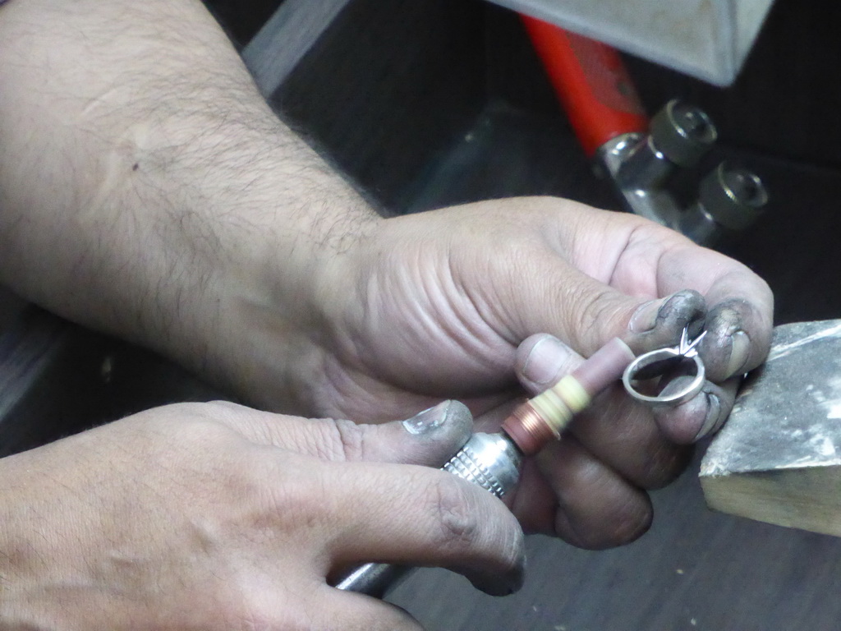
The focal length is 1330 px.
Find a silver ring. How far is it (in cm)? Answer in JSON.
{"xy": [673, 395], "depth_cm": 29.5}
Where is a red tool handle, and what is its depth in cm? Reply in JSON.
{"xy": [588, 84], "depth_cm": 44.6}
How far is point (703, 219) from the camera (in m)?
0.437
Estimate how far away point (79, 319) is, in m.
0.377
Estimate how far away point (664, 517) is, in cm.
41.5
